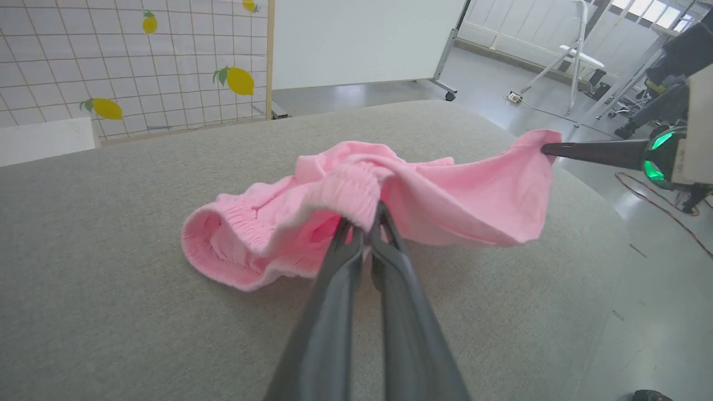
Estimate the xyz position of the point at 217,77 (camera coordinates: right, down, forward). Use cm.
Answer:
(-38.6, -32.1, 77.0)

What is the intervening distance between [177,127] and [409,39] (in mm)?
1134

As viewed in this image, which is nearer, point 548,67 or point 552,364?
point 552,364

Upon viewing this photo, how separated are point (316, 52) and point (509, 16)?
2.719 metres

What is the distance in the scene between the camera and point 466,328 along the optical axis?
238mm

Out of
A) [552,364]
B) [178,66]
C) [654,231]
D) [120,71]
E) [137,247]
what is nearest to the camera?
[137,247]

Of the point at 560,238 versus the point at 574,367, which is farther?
the point at 560,238

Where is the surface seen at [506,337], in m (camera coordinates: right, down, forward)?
(0.140, 0.134, 0.244)

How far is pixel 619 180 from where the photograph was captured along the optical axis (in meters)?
1.516

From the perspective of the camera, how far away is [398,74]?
148.4 cm

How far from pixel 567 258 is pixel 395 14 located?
4.077 feet

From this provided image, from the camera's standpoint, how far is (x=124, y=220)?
0.765ft

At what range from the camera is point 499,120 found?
1.708 m

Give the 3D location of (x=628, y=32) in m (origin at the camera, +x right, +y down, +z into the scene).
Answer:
(2.744, -1.582, 2.549)

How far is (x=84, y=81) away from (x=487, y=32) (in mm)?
3430

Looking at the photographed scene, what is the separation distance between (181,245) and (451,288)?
0.807ft

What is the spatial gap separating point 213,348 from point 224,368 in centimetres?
1.6

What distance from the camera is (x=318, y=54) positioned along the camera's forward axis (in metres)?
1.112

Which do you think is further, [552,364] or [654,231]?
[654,231]

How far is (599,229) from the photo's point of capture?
409 millimetres

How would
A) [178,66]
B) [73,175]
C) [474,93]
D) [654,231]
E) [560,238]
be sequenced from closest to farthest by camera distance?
1. [73,175]
2. [560,238]
3. [178,66]
4. [654,231]
5. [474,93]

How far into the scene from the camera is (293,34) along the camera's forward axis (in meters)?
0.997

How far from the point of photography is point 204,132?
36.2 centimetres
